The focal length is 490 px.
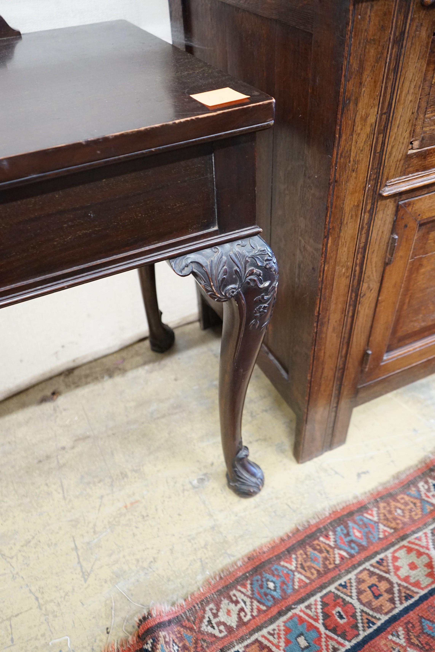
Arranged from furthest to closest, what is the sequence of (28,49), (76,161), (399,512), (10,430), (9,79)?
1. (10,430)
2. (399,512)
3. (28,49)
4. (9,79)
5. (76,161)

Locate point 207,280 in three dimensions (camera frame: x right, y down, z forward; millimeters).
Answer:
(-14, -65, 696)

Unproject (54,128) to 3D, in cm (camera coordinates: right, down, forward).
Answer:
(-18, -22, 55)

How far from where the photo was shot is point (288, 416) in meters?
1.24

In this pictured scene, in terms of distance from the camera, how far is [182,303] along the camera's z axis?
1.51 metres

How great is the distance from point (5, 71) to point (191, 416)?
836 millimetres

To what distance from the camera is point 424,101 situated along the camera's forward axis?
0.71 metres

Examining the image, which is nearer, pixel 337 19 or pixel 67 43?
pixel 337 19

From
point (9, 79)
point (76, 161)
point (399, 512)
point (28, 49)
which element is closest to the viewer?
point (76, 161)

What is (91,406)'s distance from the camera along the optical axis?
1.29 meters

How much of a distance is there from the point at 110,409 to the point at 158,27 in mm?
929

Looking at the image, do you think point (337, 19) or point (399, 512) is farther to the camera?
point (399, 512)

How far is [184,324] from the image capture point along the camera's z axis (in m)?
1.54

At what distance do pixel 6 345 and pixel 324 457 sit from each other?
848 mm

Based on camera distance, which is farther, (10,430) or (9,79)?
(10,430)

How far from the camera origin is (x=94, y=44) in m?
0.86

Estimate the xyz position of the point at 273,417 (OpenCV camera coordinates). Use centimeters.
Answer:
(14, 23, 124)

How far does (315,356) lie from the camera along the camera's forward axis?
923 millimetres

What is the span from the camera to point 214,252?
687 mm

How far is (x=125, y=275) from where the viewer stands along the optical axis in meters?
1.36

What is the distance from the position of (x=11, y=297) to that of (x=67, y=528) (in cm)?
63

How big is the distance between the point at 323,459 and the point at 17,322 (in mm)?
836

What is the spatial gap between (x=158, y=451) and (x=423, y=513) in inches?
23.4
